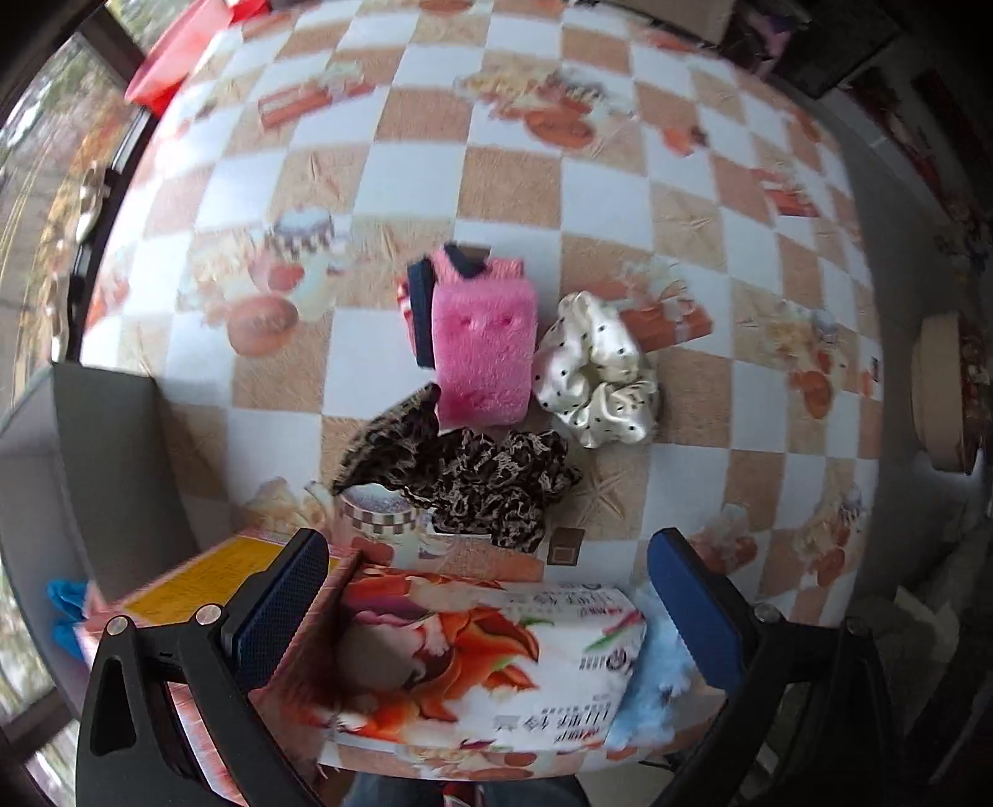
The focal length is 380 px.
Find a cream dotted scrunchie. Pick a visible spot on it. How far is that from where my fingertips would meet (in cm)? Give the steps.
Where the fingertips would meet: pixel (486, 523), depth: about 13.1 cm
Cream dotted scrunchie: pixel (594, 377), depth: about 18.3 cm
Forward = object depth - fingertip depth = 18.3 - 13.1 = 5.2 cm
Right of the fingertips: about 5.3 cm
Down from the fingertips: about -5.8 cm
Distance = sqrt(forward^2 + right^2 + down^2) = sqrt(5.2^2 + 5.3^2 + (-5.8)^2) = 9.4 cm
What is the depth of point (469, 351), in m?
0.156
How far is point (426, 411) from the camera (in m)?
0.159
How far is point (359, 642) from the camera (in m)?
0.146
